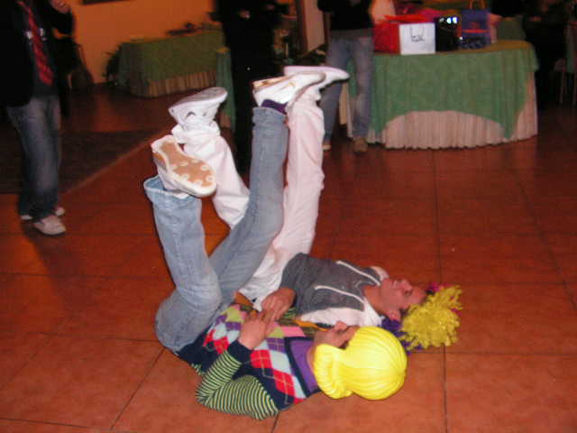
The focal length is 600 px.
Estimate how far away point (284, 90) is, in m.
1.971
